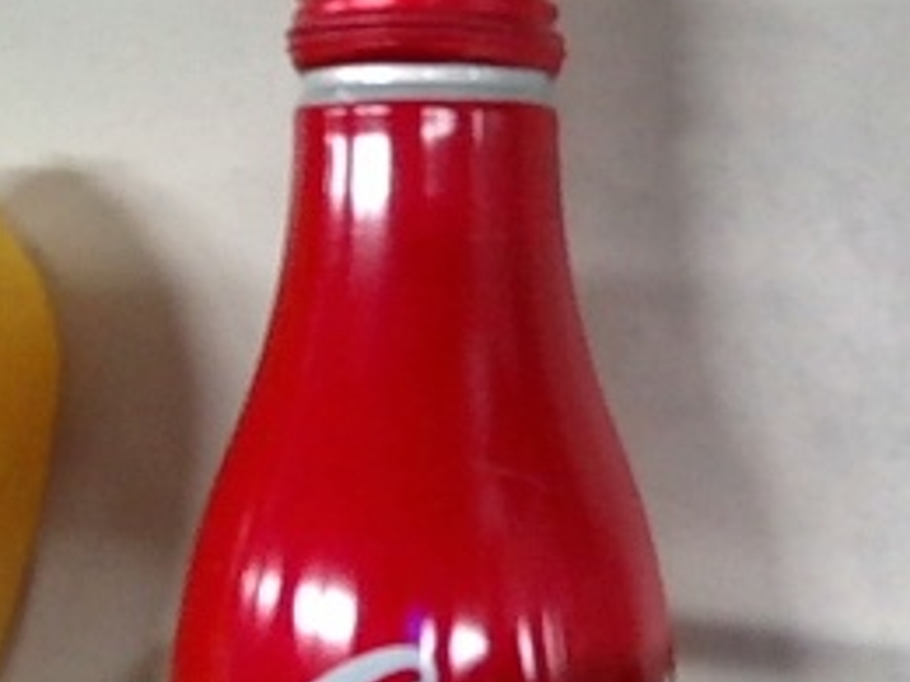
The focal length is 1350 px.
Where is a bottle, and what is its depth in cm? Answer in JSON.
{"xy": [425, 638], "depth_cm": 11.9}
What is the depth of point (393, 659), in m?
0.119
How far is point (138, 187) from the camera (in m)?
0.180
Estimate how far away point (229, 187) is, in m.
0.179
